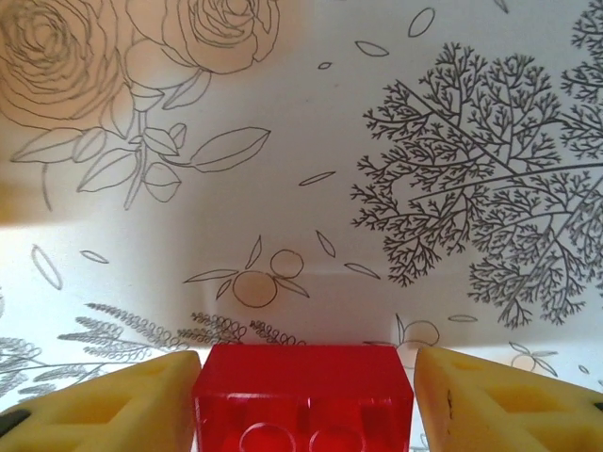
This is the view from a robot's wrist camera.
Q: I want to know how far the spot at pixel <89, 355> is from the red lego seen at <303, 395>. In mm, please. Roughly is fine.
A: Around 65 mm.
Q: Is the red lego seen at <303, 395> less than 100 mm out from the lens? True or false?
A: True
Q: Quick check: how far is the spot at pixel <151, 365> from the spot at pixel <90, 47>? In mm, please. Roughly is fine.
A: Best guess: 74 mm.
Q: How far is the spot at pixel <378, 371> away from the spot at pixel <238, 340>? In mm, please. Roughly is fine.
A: I'd say 38 mm.
